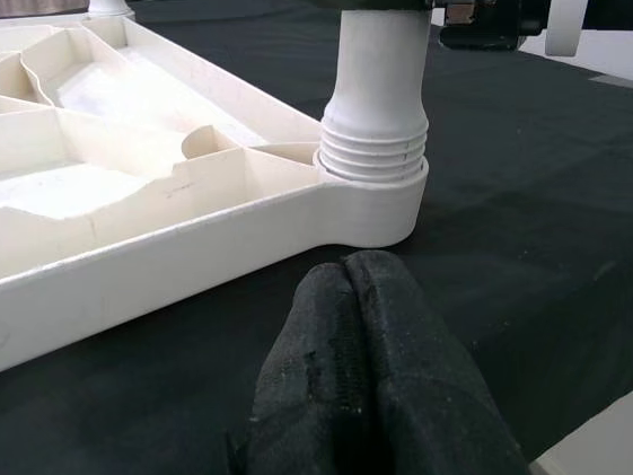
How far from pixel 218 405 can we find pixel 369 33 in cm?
13.9

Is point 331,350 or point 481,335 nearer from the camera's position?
point 331,350

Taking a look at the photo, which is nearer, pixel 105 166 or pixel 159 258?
pixel 159 258

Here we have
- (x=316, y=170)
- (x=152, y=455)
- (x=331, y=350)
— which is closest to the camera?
(x=331, y=350)

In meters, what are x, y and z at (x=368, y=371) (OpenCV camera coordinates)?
(0.007, 0.019, 0.065)

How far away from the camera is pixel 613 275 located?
213 mm

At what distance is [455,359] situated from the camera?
0.065 meters

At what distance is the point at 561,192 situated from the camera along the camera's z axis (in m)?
0.275

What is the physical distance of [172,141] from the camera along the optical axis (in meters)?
0.240

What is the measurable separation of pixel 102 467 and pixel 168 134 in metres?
0.163

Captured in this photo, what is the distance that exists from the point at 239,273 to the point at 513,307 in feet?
0.372

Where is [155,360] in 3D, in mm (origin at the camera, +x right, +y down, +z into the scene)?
(-55, 42, 158)

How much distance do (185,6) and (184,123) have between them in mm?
575

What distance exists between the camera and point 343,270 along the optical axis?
0.296ft

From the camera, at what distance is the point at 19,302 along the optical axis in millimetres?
141

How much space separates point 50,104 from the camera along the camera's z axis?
0.976 ft

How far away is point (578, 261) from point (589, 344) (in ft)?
0.128

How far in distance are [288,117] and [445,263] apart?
124 millimetres

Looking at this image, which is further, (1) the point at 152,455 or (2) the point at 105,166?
(2) the point at 105,166

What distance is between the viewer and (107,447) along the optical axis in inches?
5.22

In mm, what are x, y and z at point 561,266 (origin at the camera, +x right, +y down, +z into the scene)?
(115, 14, 214)

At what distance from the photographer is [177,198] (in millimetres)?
208

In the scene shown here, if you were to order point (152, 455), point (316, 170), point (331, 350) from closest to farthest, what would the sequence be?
point (331, 350), point (152, 455), point (316, 170)
